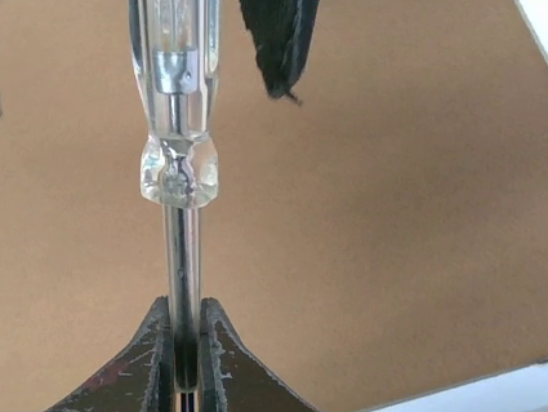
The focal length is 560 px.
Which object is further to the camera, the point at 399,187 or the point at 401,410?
the point at 399,187

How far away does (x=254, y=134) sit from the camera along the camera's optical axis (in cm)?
31.4

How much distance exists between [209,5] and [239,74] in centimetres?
24.8

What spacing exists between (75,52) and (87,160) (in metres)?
0.074

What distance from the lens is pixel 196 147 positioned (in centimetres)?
9.0

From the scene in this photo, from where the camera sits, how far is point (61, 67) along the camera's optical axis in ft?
1.109

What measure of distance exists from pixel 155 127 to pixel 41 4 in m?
0.321

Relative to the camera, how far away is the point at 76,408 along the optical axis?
3.01 inches

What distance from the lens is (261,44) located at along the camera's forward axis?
0.359 feet

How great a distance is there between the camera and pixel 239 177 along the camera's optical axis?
1.010 feet

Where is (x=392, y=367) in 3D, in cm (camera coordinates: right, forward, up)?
(5.6, 26.9, -7.7)

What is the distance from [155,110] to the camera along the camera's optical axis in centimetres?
8.6

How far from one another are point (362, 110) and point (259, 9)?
0.209 meters

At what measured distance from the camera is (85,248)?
0.993ft

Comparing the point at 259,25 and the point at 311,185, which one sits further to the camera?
the point at 311,185

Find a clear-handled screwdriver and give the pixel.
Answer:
(174, 14)

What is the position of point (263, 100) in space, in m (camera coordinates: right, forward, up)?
(-0.007, 0.321, 0.060)
